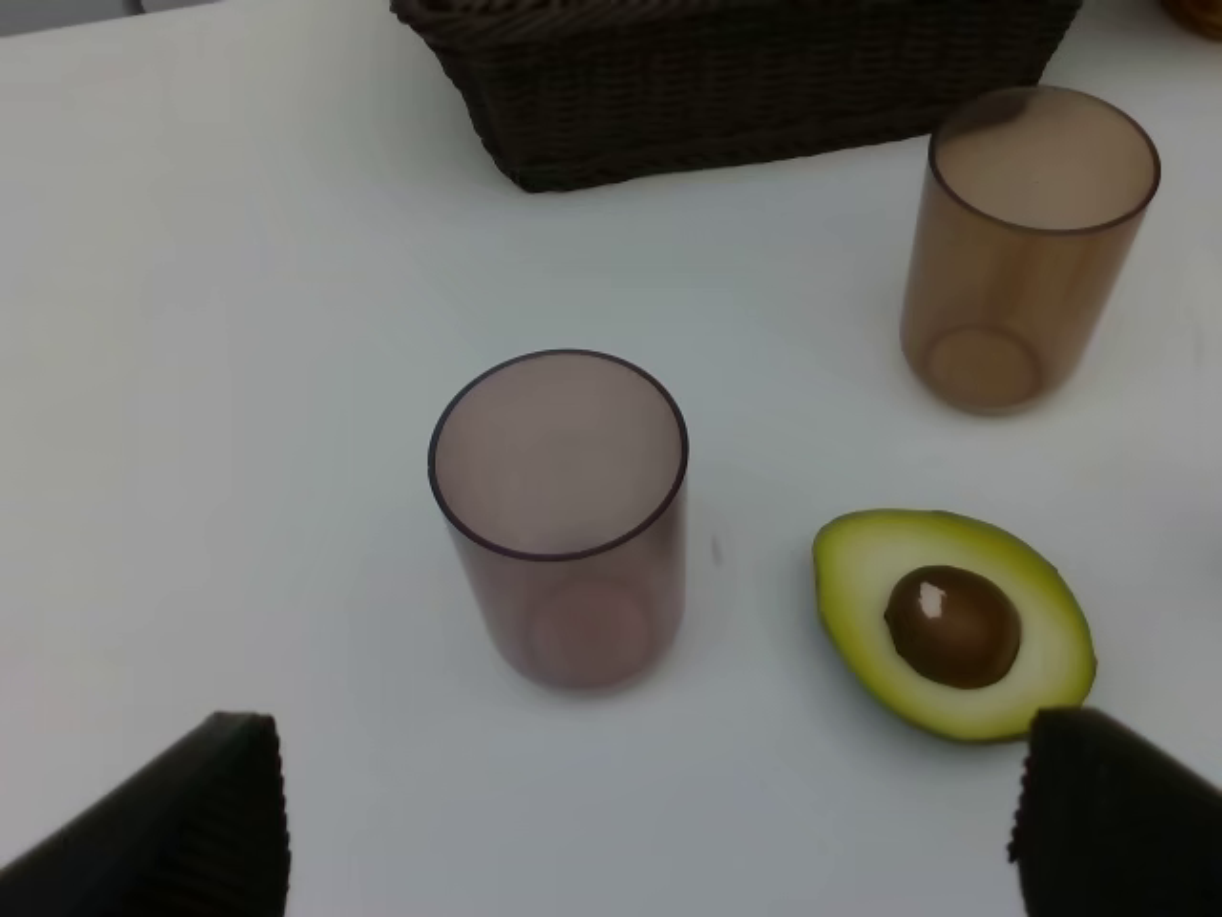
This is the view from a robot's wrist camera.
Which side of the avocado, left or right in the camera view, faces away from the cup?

Right

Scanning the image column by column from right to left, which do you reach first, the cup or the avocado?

The avocado

